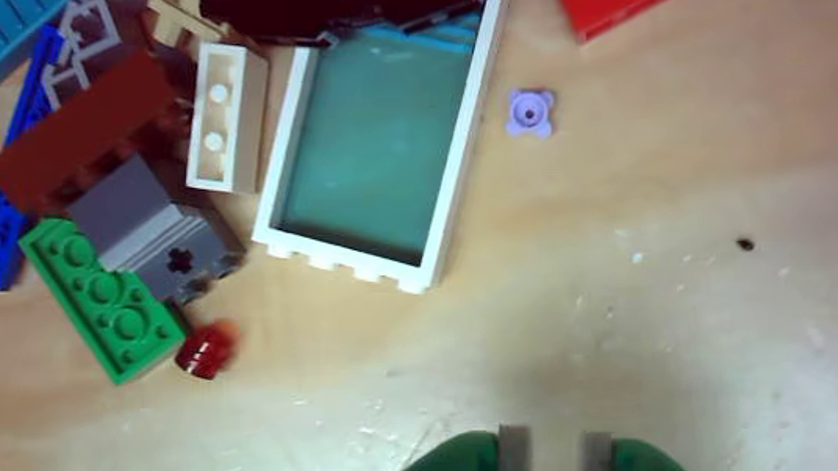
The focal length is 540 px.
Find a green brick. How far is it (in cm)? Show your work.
Pixel: (83, 294)
Edge pixels: (53, 217), (155, 364)
Apparent size = √((155 − 53)² + (364 − 217)²) = 179 px
Physical size ≈ 5.7 cm
Distance = focal length × physical size ÷ apparent size = 540 × 5.7 ÷ 179 = 17.2 cm
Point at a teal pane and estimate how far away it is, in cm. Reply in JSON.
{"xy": [380, 154], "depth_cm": 16.3}
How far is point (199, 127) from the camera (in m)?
0.161
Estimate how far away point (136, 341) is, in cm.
16.7
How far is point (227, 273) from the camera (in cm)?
17.1
